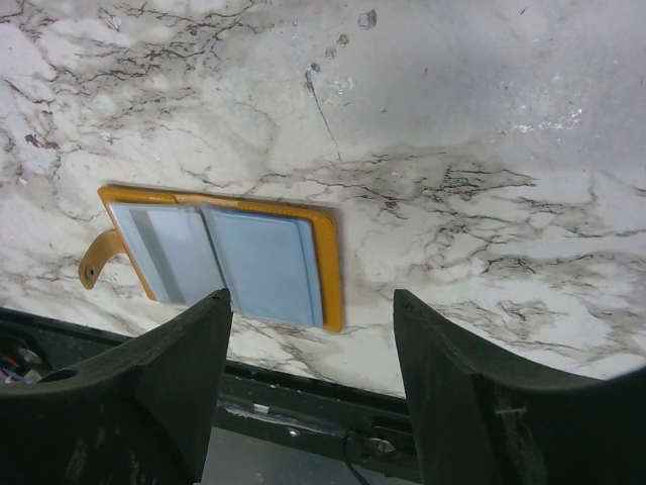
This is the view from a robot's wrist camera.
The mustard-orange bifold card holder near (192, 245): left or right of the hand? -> left
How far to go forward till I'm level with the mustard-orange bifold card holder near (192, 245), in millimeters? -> 86 millimeters
